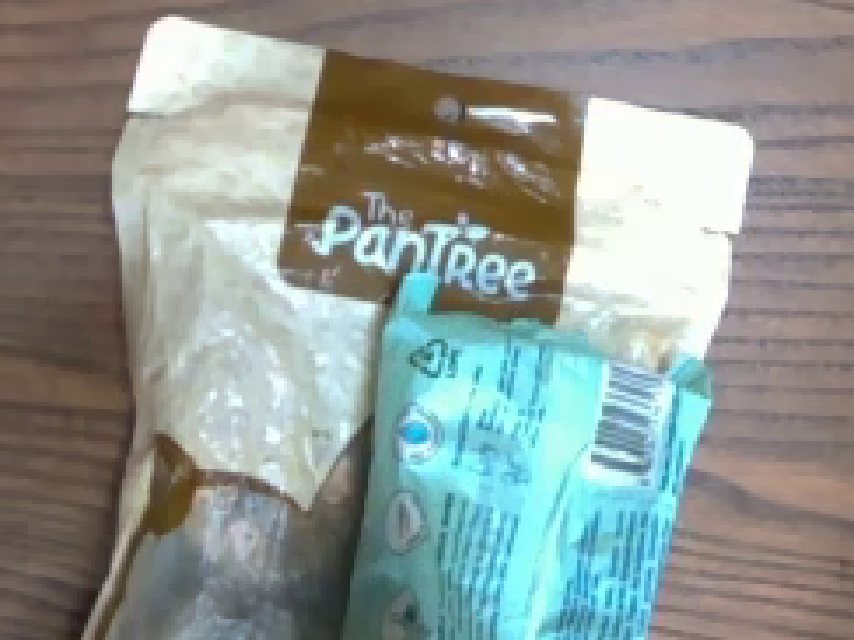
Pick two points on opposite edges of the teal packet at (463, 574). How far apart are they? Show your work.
Real size ≈ 6.4 cm
Edges: (357, 557), (651, 604)
Size in the image = √((651 - 357)² + (604 - 557)²) = 298 px
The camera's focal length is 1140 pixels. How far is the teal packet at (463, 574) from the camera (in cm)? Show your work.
Depth = focal length × real size / size in the image = 1140 × 6.4 / 298 = 24.5 cm
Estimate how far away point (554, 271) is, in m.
0.282
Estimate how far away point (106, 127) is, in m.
0.285
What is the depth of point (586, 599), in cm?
24.0
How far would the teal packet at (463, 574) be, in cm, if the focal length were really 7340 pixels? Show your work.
Depth = focal length × real size / size in the image = 7340 × 6.4 / 298 = 157.6 cm
